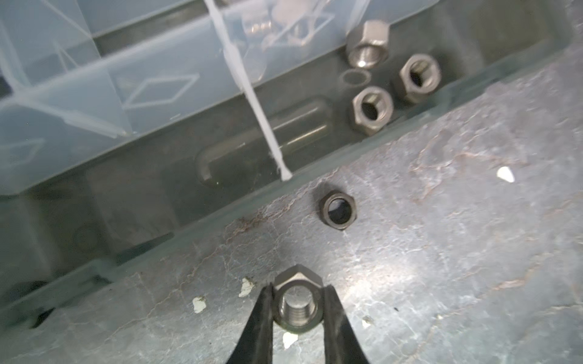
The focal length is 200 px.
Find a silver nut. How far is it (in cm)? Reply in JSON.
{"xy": [367, 41], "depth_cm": 11.4}
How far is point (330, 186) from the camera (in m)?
0.133
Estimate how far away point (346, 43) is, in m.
0.133
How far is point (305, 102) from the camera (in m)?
0.132
